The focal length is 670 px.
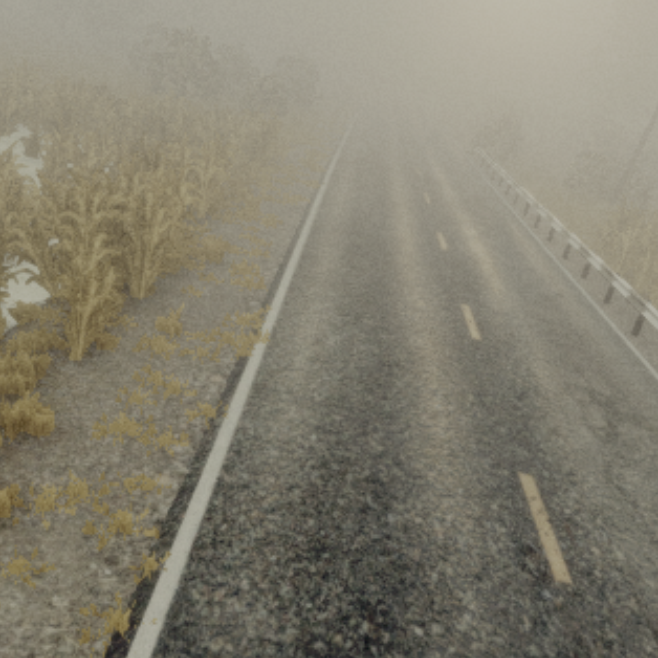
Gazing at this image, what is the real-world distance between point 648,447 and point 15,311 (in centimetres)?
942

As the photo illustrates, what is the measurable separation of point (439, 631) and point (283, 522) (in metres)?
1.72

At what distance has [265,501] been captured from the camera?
694 centimetres

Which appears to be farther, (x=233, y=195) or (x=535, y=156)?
(x=535, y=156)

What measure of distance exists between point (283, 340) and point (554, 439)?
13.7 ft

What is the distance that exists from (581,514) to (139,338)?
249 inches

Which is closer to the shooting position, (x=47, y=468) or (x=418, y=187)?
(x=47, y=468)

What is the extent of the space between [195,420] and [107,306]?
9.54 ft

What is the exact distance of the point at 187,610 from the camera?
556cm

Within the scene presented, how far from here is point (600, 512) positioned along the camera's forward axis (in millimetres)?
8071

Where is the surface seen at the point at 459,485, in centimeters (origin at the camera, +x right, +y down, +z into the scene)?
(148, 175, 789)

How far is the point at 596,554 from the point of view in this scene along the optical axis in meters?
7.32

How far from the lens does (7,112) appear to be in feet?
65.3

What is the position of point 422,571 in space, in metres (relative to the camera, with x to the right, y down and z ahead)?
(0.86, 2.23, 6.48)

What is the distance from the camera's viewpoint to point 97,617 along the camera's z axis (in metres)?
5.47

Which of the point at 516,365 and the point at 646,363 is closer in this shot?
the point at 516,365

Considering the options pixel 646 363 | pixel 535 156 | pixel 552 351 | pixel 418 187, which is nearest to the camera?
pixel 552 351

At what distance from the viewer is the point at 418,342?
37.6 ft

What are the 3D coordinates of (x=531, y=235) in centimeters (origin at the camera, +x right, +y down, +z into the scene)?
(669, -318, 2232)

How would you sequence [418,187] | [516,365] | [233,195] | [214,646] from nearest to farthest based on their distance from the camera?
[214,646]
[516,365]
[233,195]
[418,187]

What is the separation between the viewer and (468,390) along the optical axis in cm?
1018

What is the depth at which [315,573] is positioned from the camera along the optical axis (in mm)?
6187
